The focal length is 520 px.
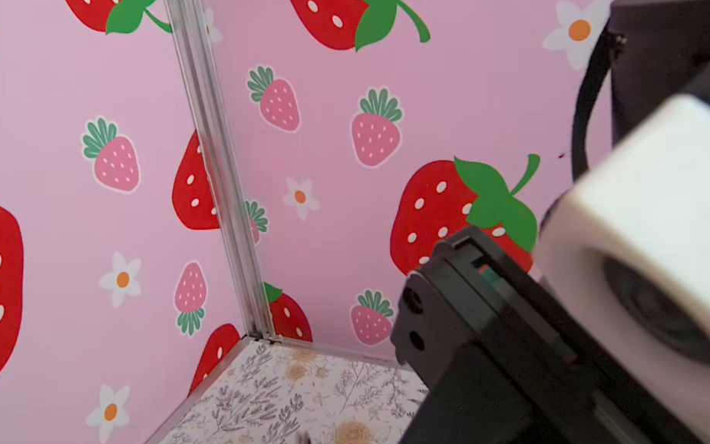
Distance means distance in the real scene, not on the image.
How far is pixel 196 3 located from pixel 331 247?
37.1 centimetres

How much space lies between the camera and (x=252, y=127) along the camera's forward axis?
2.373 feet

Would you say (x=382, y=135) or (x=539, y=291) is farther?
(x=382, y=135)

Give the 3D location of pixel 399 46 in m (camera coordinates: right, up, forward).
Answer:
(0.048, 0.189, 0.591)

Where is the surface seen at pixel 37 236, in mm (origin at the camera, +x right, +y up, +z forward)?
(-342, -14, 521)

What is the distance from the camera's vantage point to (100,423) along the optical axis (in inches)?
23.71

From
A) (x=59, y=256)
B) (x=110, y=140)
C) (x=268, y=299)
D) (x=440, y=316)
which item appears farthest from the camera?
(x=268, y=299)

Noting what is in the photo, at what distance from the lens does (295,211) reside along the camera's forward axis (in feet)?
2.466

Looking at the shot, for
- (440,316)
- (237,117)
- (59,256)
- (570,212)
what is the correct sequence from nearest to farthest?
1. (570,212)
2. (440,316)
3. (59,256)
4. (237,117)

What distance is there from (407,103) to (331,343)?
15.38 inches

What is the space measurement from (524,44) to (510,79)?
3.6 centimetres

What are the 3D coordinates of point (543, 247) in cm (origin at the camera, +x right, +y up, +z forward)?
(3.4, -0.4, 9.9)

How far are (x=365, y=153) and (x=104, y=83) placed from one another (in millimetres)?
333

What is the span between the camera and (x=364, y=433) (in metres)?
0.609

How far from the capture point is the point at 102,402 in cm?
60.4

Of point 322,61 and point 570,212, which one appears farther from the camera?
point 322,61

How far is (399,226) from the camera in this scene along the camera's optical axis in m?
0.690

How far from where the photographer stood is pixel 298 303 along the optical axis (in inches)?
32.51

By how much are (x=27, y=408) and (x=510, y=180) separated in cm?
57.3

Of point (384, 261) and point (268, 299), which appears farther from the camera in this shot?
point (268, 299)

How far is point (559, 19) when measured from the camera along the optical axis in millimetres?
520

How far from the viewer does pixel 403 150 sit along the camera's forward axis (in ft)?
2.109

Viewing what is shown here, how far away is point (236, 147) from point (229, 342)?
0.286 metres
